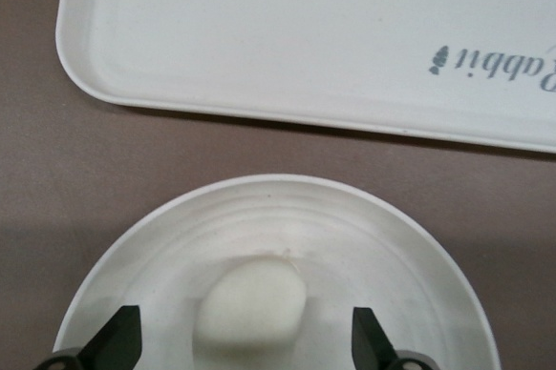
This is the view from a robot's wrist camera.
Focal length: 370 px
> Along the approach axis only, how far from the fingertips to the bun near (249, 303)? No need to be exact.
1 centimeter
